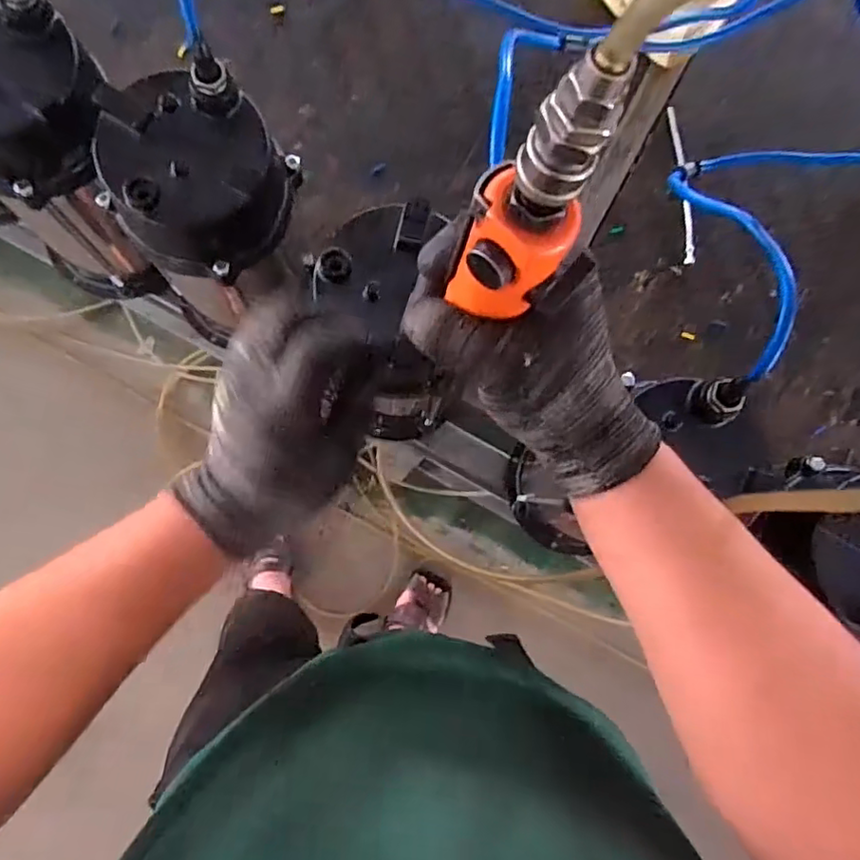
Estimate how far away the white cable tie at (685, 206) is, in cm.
70.4
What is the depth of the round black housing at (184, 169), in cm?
41.2
